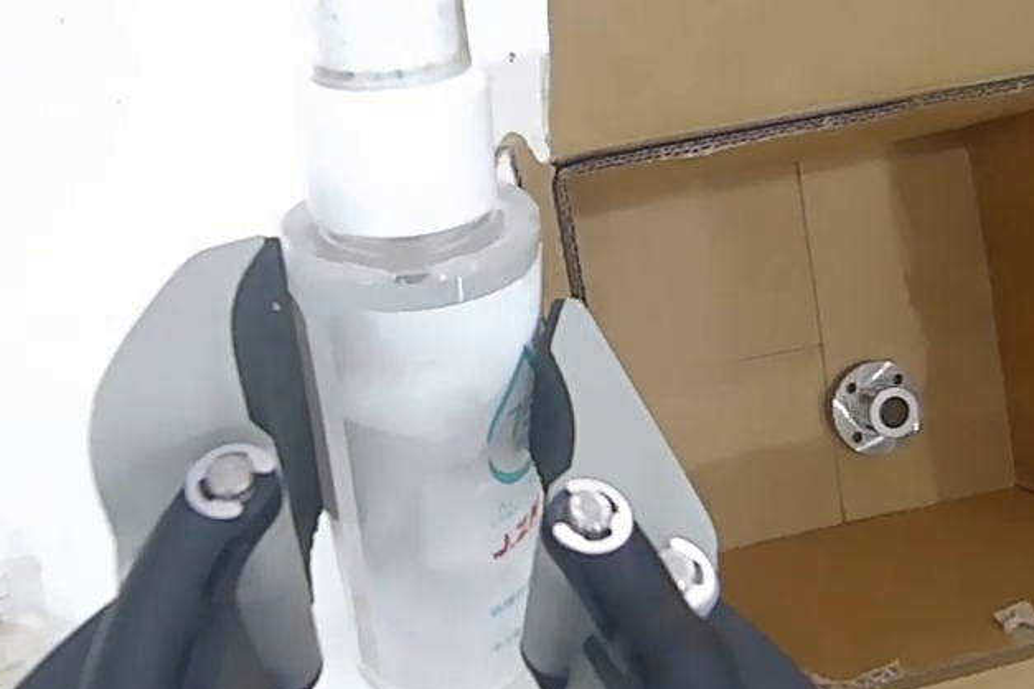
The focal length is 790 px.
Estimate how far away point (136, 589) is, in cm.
8.0
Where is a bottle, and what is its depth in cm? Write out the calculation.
Pixel: (408, 251)
Opposite edges: (287, 269), (538, 267)
Apparent size = sqrt((538 - 287)^2 + (269 - 267)^2) = 251 px
True size ≈ 3.4 cm
Depth = focal length * true size / apparent size = 790 * 3.4 / 251 = 10.7 cm
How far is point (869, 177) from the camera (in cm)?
44.7
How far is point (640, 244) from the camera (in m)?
0.441
